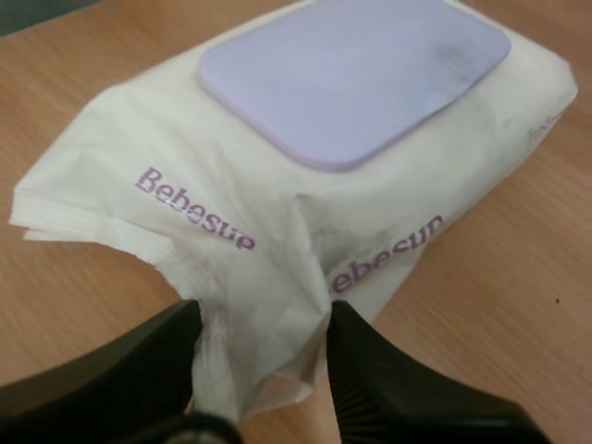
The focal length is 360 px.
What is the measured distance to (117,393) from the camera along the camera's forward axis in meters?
0.077

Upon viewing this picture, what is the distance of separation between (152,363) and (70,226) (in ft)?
0.289

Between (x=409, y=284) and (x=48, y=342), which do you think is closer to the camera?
(x=48, y=342)

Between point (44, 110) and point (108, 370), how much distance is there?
0.175 m

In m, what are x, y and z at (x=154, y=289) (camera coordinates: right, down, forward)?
(-0.064, 0.029, 0.155)

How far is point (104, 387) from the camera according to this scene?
0.073m

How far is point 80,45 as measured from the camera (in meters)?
0.216

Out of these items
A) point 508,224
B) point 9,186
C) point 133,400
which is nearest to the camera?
point 133,400

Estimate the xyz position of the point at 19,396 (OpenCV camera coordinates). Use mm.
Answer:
(-51, 31, 64)

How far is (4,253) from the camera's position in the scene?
0.154 meters

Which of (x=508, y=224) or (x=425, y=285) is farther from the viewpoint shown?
(x=508, y=224)

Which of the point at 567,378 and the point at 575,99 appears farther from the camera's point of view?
the point at 575,99

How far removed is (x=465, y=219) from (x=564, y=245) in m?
0.055

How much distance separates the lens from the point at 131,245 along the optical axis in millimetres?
146

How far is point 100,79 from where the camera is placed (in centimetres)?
20.6

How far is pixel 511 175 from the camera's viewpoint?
0.685 ft

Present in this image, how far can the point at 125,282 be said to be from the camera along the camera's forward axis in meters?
0.155

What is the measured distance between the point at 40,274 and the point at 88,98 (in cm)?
10.2

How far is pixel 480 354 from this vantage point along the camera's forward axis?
0.159 metres

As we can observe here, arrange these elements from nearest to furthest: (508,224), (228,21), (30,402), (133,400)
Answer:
(30,402) < (133,400) < (508,224) < (228,21)

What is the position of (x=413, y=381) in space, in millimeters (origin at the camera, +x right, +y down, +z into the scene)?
(22, 32, 72)

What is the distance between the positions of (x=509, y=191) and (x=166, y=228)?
183 millimetres

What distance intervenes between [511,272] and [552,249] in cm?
3.1
